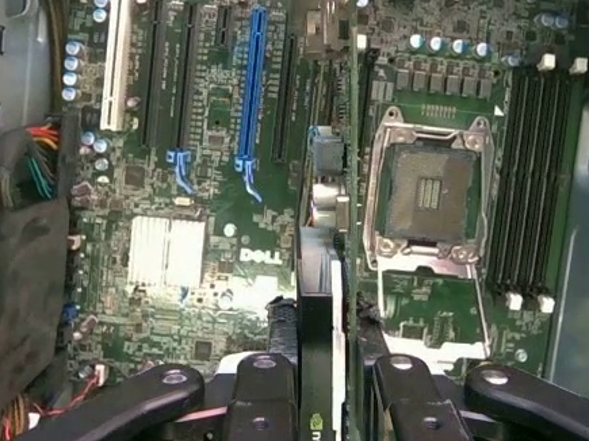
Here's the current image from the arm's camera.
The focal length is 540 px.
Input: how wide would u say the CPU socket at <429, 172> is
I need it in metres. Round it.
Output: About 0.08 m.
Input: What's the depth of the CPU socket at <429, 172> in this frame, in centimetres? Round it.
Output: About 33 cm.
